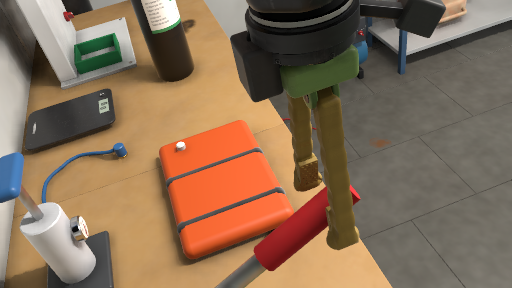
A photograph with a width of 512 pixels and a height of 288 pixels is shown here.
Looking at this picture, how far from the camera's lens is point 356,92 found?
2483 millimetres

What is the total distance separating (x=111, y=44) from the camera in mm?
1389

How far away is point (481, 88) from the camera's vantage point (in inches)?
91.65

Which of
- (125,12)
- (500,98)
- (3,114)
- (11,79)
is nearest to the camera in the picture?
(3,114)

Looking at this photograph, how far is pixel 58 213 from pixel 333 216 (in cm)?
49.5

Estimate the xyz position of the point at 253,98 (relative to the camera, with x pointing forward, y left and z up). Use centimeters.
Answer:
(28.1, 0.2, 2.9)

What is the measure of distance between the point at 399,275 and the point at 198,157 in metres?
1.07

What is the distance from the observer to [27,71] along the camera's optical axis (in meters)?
1.35

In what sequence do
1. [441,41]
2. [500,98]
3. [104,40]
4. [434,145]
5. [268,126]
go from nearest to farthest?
1. [268,126]
2. [104,40]
3. [434,145]
4. [500,98]
5. [441,41]

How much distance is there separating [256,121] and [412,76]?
1.77 meters

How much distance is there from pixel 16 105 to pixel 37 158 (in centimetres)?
20.9

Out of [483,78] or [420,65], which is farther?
[420,65]

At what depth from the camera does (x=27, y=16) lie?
1139mm

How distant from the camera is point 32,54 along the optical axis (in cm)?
146.8

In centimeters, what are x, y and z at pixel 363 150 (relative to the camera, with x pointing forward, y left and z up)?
(213.4, -51.4, -3.1)

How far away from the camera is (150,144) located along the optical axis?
3.318 ft

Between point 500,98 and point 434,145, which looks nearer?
point 434,145

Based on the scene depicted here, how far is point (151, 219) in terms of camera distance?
840 mm

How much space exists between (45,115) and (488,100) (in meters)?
2.04

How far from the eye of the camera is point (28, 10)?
1.13 metres

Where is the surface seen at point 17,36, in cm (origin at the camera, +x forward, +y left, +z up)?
(137.3, 73.4, 33.1)

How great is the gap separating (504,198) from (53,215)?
1.72 m

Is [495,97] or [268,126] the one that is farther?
[495,97]
